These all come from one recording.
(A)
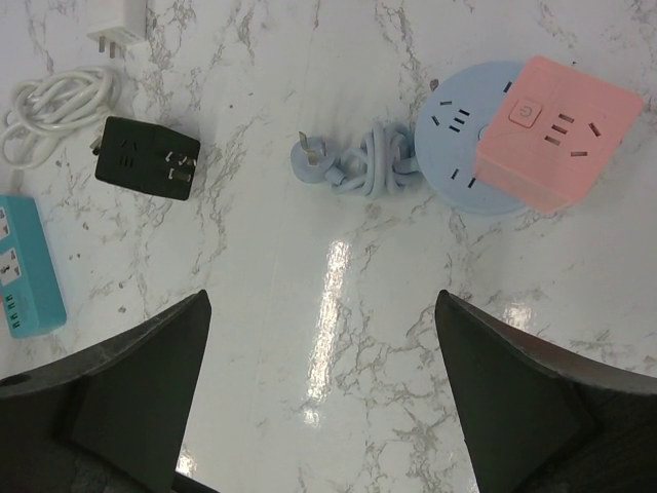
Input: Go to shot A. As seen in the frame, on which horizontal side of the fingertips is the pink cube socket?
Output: Right
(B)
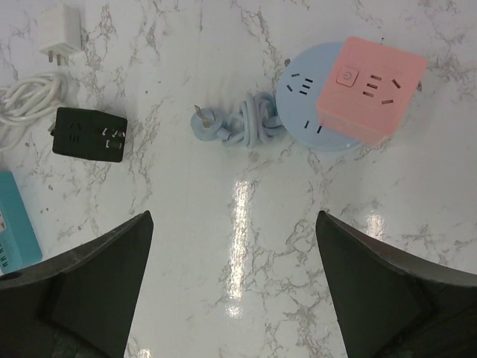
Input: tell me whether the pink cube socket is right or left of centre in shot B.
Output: Right
